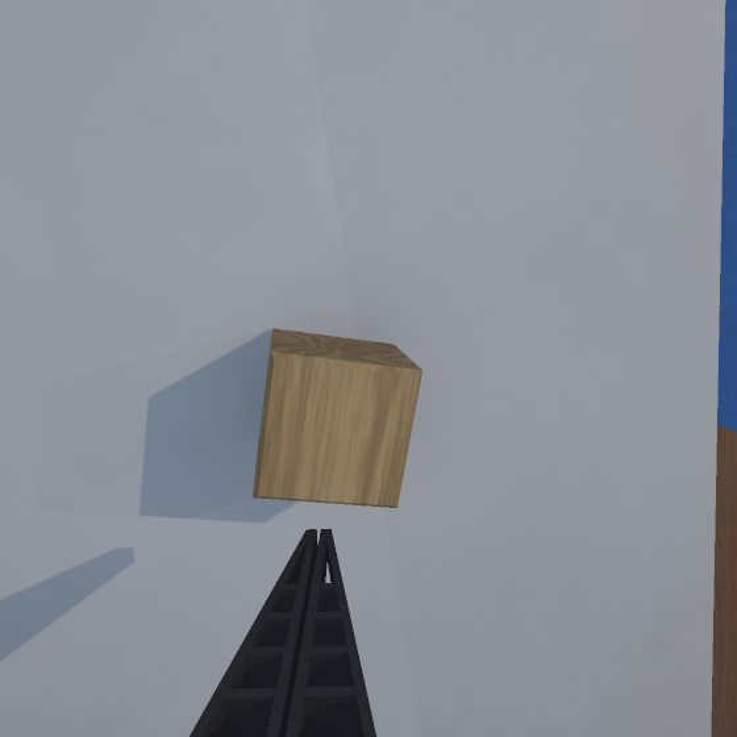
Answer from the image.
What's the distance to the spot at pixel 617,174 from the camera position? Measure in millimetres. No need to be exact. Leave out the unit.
188

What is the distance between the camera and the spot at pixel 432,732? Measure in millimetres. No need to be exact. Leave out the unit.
232

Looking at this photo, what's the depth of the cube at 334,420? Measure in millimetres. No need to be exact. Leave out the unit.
147

